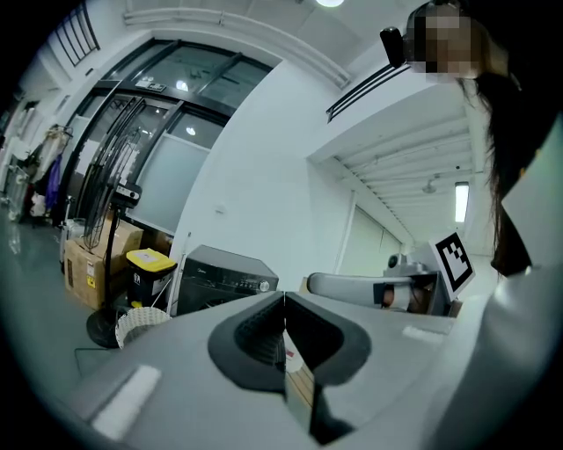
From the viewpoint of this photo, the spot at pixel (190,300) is 25 in away.
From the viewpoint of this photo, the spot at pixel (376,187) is 87 in away.
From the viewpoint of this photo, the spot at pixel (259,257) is 62 in away.
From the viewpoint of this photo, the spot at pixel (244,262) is 40 in away.
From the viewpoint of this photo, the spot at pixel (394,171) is 64 in away.
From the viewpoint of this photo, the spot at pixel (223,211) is 55 in away.
